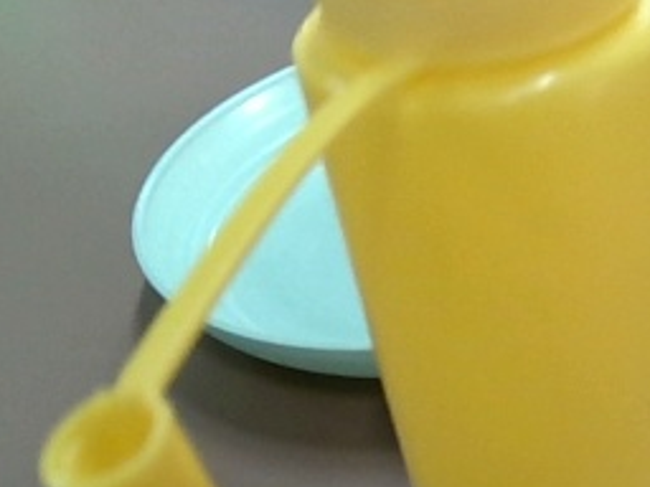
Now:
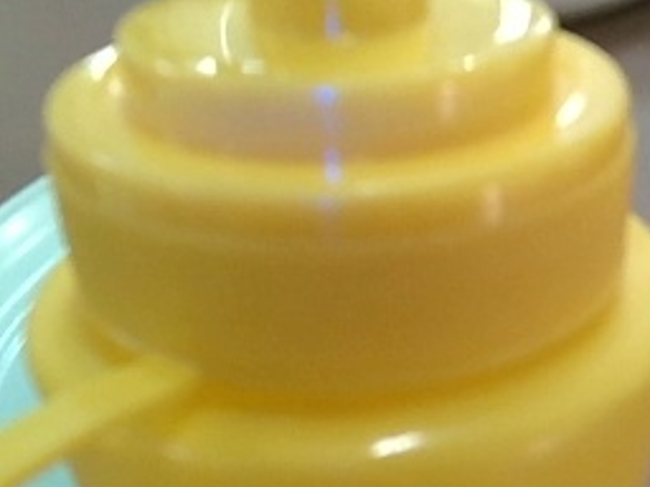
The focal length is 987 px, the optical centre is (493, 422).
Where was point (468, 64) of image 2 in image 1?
moved
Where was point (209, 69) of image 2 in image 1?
moved
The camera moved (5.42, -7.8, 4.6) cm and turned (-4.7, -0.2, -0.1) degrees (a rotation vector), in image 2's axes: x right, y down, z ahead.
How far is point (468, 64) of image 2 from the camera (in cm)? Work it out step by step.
Match in image 1: it moved, so can't triangulate
Depth ≈ 6.8 cm
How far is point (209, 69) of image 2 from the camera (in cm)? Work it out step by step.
Match in image 1: it moved, so can't triangulate
Depth ≈ 6.7 cm
